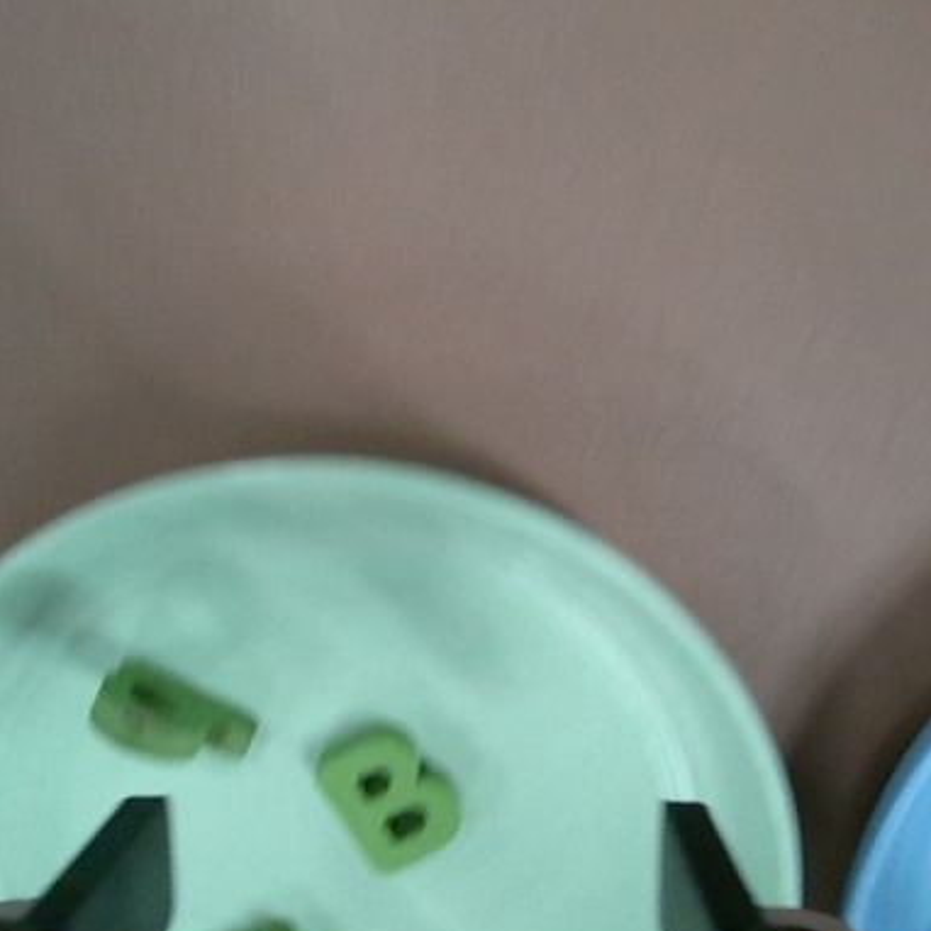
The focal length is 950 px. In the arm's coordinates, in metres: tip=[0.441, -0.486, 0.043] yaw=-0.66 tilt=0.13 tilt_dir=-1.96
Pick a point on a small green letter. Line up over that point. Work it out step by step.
Small green letter: pixel (398, 805)
Where the gripper would land: (418, 764)
Error right in the picture ~ -0.004 m
Error up in the picture ~ -0.007 m
Picture right, in the arm's axes = (cos(yaw), sin(yaw)) = (cos(-0.66), sin(-0.66)) = (0.790, -0.613)
Picture up, in the arm's axes = (-sin(yaw), cos(yaw)) = (0.613, 0.790)
Move = error right * picture right + error up * picture up = -0.004 * (0.790, -0.613) + (-0.007) * (0.613, 0.790) = (-0.007, -0.003) m
Target = tip + move = (0.441, -0.486) + (-0.007, -0.003) = (0.434, -0.489) m
Distance to move = sqrt((-0.007)**2 + (-0.003)**2) = 0.008 m
Lined up to begin with (within 0.02 m)? 0.008 < 0.02, so yes
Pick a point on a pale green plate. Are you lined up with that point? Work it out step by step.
Pale green plate: pixel (344, 595)
Where the gripper would land: (418, 764)
Error right in the picture ~ -0.015 m
Error up in the picture ~ 0.037 m
Picture right, in the arm's axes = (cos(yaw), sin(yaw)) = (cos(-0.66), sin(-0.66)) = (0.790, -0.613)
Picture up, in the arm's axes = (-sin(yaw), cos(yaw)) = (0.613, 0.790)
Move = error right * picture right + error up * picture up = -0.015 * (0.790, -0.613) + 0.037 * (0.613, 0.790) = (0.011, 0.038) m
Target = tip + move = (0.441, -0.486) + (0.011, 0.038) = (0.452, -0.448) m
Distance to move = sqrt(0.011**2 + 0.038**2) = 0.040 m
Lined up (within 0.02 m)? 0.040 >= 0.02, so no
